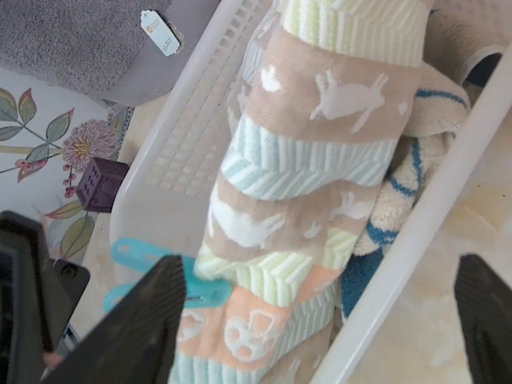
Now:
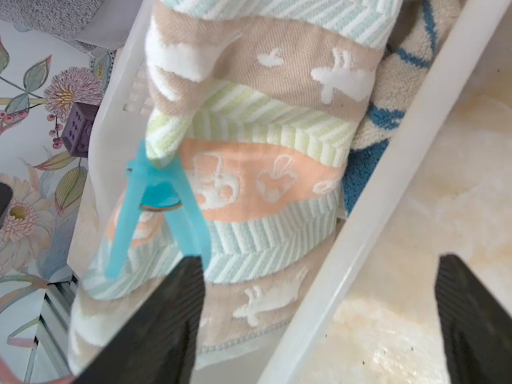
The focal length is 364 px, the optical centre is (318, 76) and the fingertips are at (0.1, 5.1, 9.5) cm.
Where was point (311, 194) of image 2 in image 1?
[312, 293]
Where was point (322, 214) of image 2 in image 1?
[319, 307]
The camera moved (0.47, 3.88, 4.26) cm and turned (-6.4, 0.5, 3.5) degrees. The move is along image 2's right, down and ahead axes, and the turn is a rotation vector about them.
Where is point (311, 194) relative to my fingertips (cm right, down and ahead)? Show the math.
Same point in image 1: (312, 293)
Lens distortion: small, but non-square pixels can throw off triangulation
Depth by eye ≈ 16.8 cm
Right of the camera ≈ -0.3 cm
Down from the camera ≈ 5.1 cm
From the fingertips = (right, down, depth) − fingertips = (-0.3, 5.1, 16.8) − (0.1, 5.1, 9.5) = (-0.4, 0.0, 7.3) cm
Would the fingertips close on that exact spot? no
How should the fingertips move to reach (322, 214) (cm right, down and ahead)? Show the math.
Same point in image 1: (319, 307)
Lens distortion: small, but non-square pixels can throw off triangulation
Depth by eye ≈ 17.6 cm
Right of the camera ≈ 0.2 cm
Down from the camera ≈ 6.3 cm
From the fingertips = (right, down, depth) − fingertips = (0.2, 6.3, 17.6) − (0.1, 5.1, 9.5) = (0.1, 1.2, 8.1) cm
Would the fingertips close on that exact spot? no
